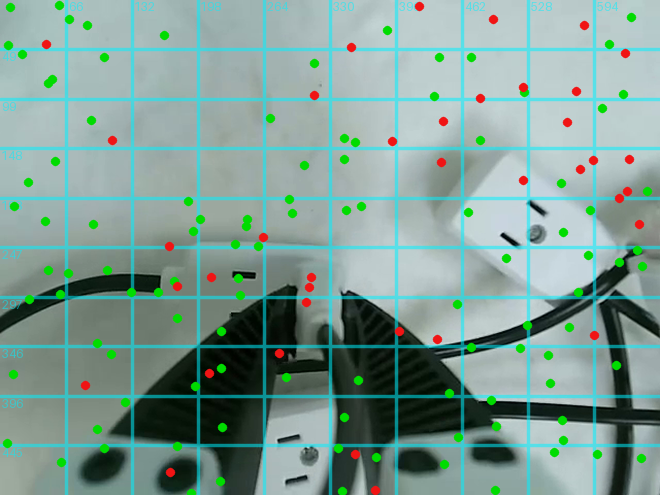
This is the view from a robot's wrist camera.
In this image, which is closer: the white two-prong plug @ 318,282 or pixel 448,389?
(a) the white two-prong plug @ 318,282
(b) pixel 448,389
b
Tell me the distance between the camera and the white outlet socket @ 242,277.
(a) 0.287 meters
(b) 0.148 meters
b
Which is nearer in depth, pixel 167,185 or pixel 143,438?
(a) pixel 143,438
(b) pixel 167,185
a
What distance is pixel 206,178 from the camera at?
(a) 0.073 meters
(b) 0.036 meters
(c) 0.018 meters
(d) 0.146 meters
d
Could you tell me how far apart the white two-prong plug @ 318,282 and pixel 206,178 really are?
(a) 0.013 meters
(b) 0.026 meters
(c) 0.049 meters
c
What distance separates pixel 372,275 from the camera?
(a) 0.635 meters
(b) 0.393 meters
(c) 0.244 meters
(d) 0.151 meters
d
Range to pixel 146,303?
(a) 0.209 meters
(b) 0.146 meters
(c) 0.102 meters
b
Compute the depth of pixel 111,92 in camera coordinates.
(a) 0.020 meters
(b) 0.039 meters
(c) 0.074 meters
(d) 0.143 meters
d
